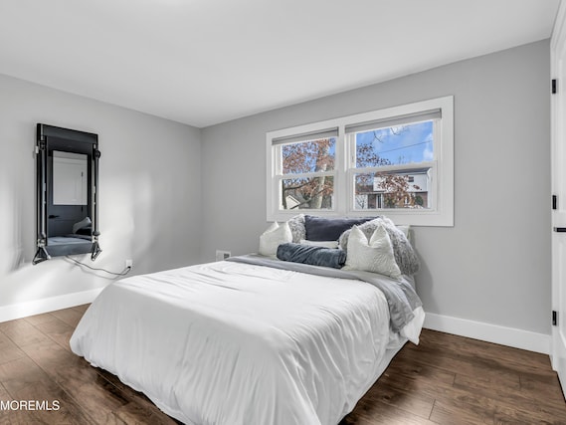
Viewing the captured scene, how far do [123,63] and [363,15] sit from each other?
208 centimetres

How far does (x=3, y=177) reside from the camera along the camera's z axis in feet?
9.83

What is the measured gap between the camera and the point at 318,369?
1.37 meters

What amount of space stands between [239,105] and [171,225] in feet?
6.55

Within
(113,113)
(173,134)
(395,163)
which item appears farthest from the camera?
(173,134)

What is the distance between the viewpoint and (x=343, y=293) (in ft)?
6.28

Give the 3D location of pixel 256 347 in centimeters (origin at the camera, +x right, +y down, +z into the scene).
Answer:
(-11, 55, 127)

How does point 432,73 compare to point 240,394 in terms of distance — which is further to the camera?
point 432,73

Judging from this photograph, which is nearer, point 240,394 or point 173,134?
point 240,394

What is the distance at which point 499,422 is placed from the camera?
1.61m

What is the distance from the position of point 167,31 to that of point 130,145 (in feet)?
7.04

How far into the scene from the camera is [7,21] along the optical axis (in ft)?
7.04

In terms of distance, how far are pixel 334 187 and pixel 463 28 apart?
5.88 feet

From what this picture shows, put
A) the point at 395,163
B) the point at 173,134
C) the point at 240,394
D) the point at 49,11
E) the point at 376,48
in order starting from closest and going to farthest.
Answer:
1. the point at 240,394
2. the point at 49,11
3. the point at 376,48
4. the point at 395,163
5. the point at 173,134

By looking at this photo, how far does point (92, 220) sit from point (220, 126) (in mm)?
2167

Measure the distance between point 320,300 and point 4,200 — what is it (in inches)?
127

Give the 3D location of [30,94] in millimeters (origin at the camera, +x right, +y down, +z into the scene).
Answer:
(-2597, -1216, 3168)

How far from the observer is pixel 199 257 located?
4.94m

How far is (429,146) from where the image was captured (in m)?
3.01

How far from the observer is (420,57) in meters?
2.69

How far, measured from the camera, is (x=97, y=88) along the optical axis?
10.9ft

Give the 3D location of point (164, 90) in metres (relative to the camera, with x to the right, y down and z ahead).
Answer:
(-1.30, -1.34, 3.40)

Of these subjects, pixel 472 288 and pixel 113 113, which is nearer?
pixel 472 288
